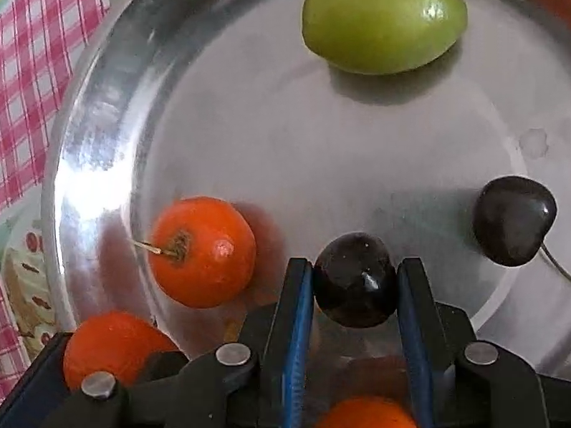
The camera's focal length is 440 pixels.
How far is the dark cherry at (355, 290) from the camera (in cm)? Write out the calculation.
Physical size ≈ 2.6 cm
Edges: (346, 234), (362, 327)
Apparent size = √((362 - 346)² + (327 - 234)²) = 94 px
Depth = focal length · physical size / apparent size = 440 · 2.6 / 94 = 12.2 cm
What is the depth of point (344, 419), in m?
0.119
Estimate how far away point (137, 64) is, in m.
0.155
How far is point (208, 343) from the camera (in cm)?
15.2
